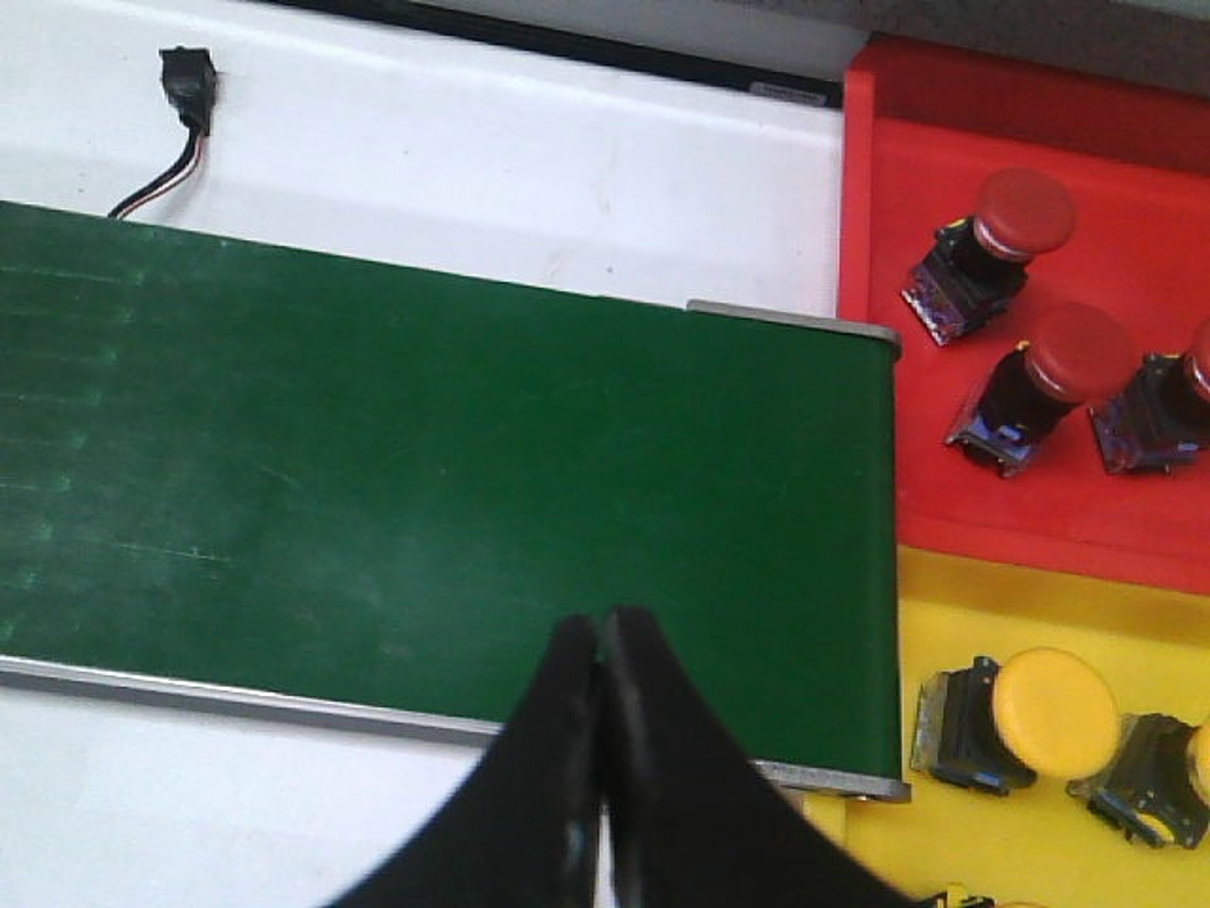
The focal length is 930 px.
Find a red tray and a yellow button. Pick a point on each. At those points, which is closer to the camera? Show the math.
Red tray: at (938, 118), depth ≈ 46.3 cm
Yellow button: at (1052, 704), depth ≈ 27.9 cm
Compare the depths: 27.9 < 46.3
Closer to the camera: yellow button
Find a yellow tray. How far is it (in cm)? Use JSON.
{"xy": [1031, 846], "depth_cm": 33.4}
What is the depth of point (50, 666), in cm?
26.3
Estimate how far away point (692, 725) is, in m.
0.085
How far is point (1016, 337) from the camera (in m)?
0.421
